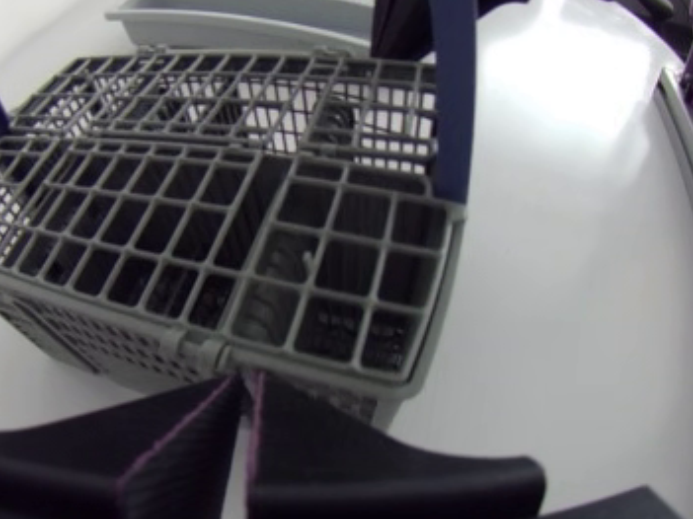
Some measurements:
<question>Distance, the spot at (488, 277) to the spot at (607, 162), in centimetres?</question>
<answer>17.5 cm</answer>
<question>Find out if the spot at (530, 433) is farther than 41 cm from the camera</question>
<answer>No</answer>
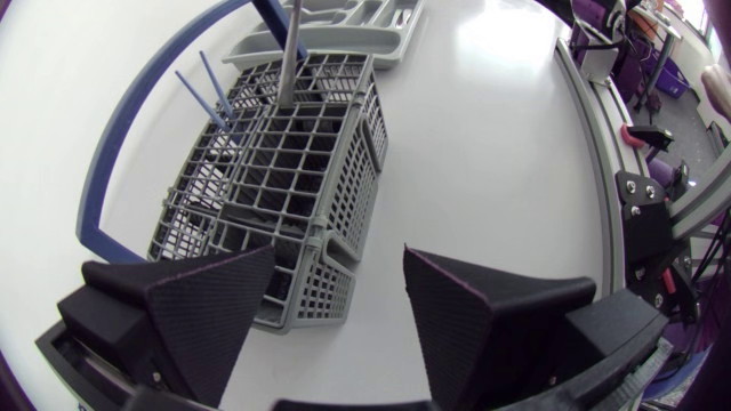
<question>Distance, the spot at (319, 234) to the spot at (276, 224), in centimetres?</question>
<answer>3.0 cm</answer>
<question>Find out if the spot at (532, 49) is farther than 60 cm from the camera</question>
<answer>No</answer>
